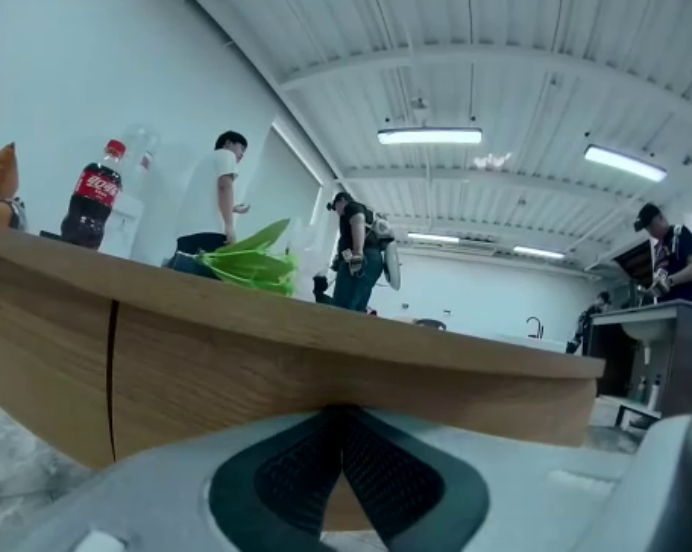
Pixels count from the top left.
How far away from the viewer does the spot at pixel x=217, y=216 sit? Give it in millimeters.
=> ~1394 mm
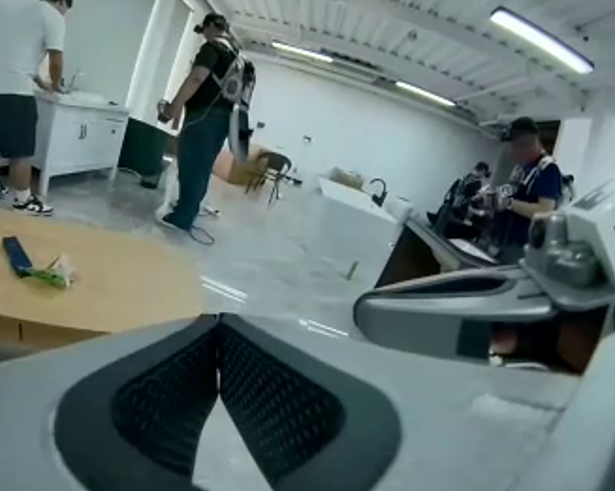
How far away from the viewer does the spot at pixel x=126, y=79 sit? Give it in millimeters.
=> ~2641 mm
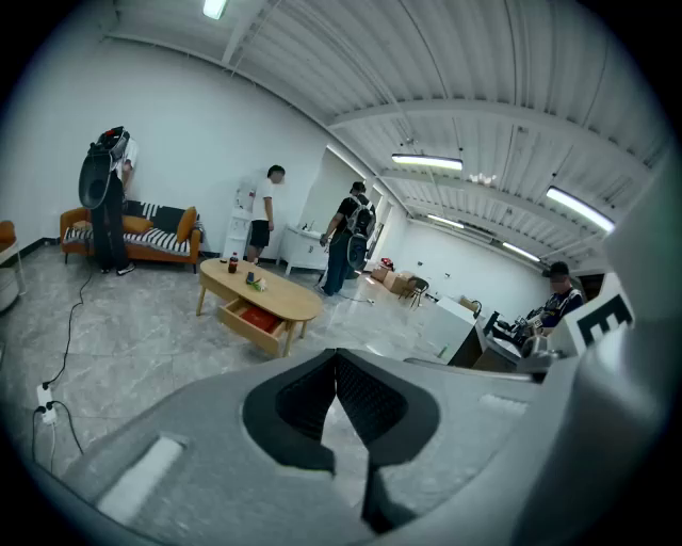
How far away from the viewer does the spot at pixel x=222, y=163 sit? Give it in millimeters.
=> ~1698 mm
